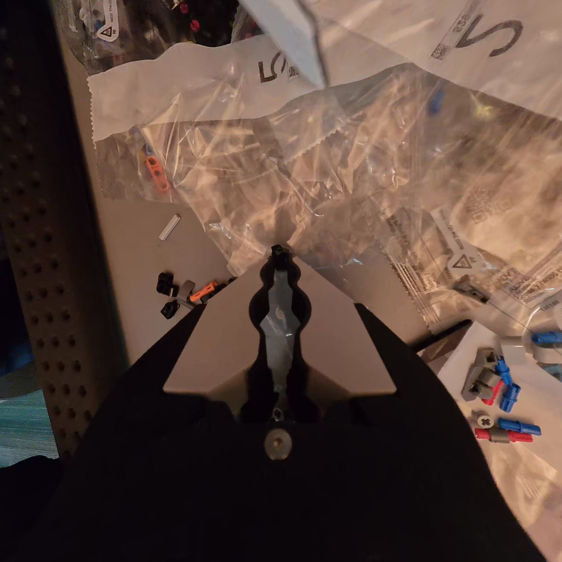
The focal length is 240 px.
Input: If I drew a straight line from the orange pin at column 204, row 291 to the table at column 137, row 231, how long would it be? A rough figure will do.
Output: About 3 inches.
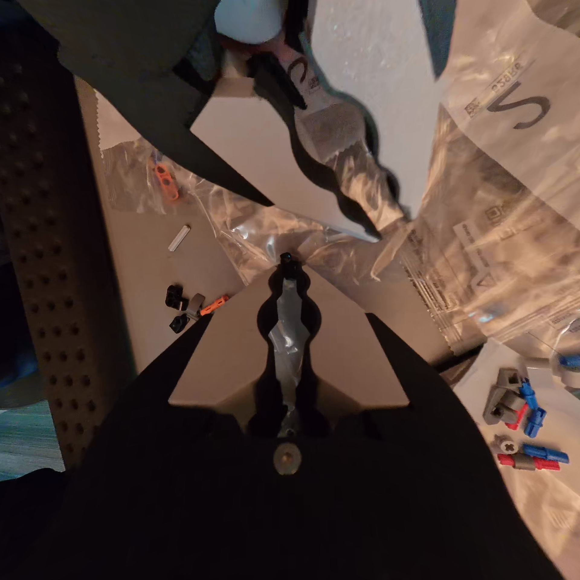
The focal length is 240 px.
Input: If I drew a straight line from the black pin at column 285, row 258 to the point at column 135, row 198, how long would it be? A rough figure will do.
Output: About 5 inches.
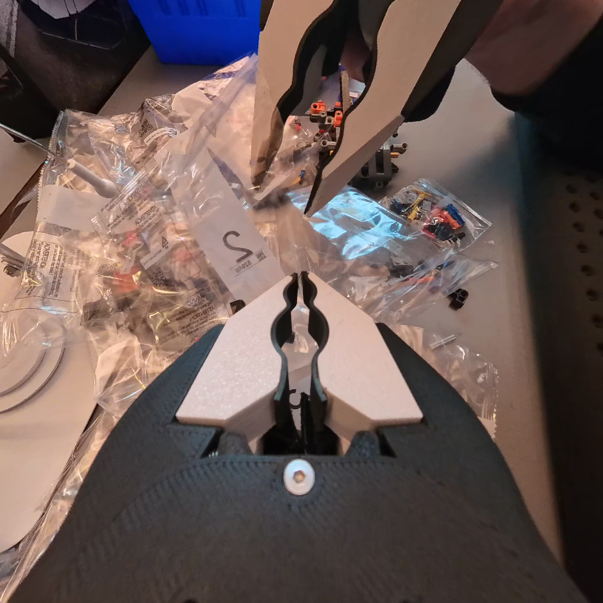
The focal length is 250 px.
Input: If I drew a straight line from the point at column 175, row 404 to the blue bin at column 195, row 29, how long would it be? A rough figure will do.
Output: About 18 inches.
